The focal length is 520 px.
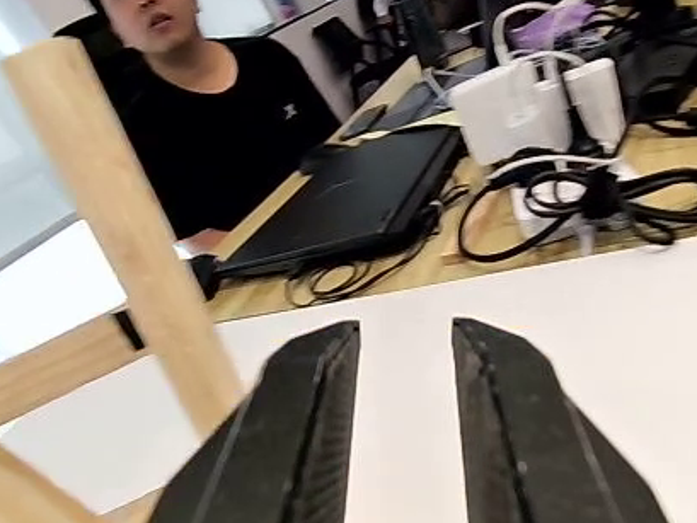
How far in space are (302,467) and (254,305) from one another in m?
0.505

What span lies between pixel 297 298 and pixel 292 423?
45.6cm

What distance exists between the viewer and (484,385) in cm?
6.8

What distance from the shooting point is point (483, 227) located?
46.3cm

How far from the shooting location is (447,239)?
0.487 metres

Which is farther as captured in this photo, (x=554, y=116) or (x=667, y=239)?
(x=554, y=116)

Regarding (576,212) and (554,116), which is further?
(554,116)

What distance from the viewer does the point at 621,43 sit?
2.045 feet

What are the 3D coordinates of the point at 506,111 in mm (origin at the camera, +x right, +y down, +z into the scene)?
(146, -137, 474)

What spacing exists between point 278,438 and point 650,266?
314 mm

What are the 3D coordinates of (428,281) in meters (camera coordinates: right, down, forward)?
(0.068, 0.018, 0.434)

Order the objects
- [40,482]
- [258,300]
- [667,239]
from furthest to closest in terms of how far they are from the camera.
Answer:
1. [258,300]
2. [667,239]
3. [40,482]

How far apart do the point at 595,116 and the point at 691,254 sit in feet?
0.537

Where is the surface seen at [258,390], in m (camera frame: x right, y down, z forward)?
(-0.012, 0.018, 0.071)

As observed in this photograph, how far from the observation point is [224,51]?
3.828 ft

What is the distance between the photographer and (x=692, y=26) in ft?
1.981

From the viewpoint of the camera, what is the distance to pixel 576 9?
0.809m

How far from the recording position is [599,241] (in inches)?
14.17

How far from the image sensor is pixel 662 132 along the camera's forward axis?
46.1 centimetres

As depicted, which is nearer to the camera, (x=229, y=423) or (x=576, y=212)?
(x=229, y=423)

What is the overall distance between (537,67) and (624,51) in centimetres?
22.8

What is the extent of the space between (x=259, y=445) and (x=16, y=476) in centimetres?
24.8

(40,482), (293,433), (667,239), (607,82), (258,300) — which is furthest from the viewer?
(258,300)
